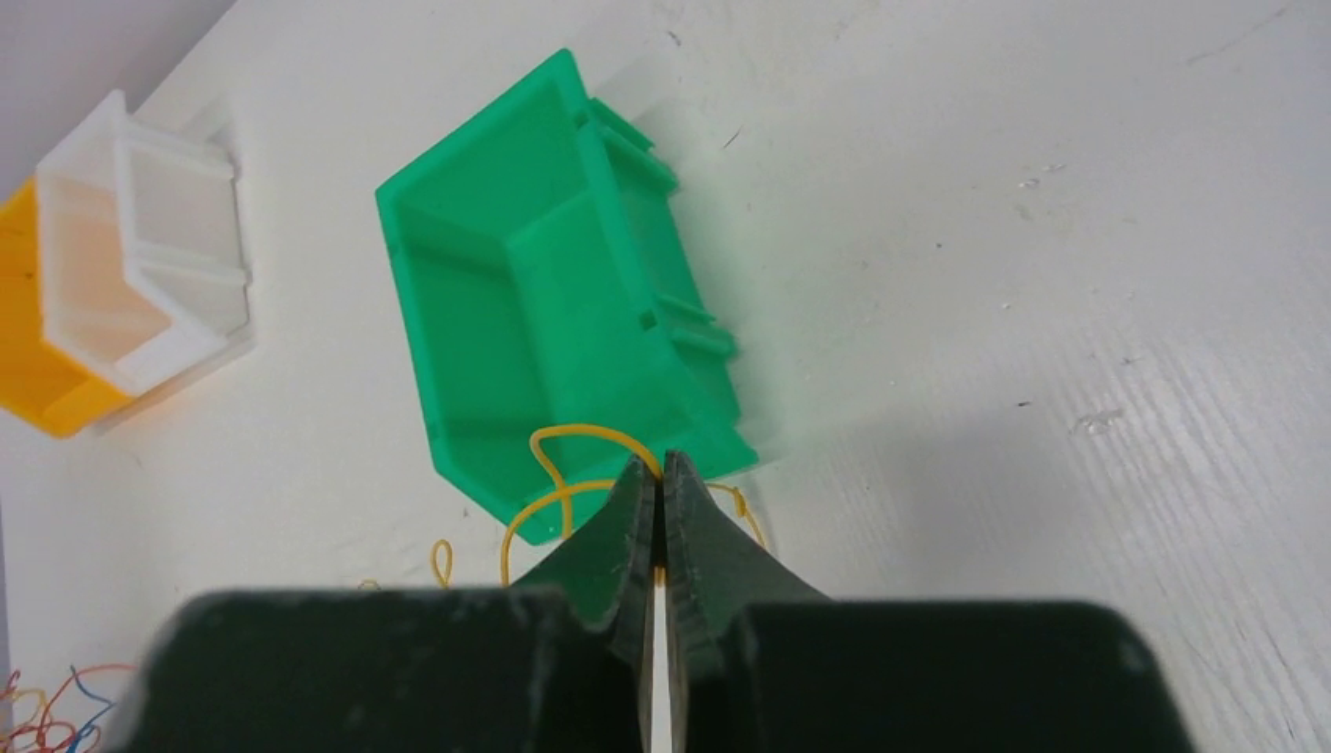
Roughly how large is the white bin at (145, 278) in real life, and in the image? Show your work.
Real span ≈ 19.1 cm
Edges: (137, 123), (148, 390)
Apparent span = √((148 - 137)² + (390 - 123)²) = 267 px
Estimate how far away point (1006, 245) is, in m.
0.263
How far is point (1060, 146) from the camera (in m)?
0.257
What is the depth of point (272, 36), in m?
0.524
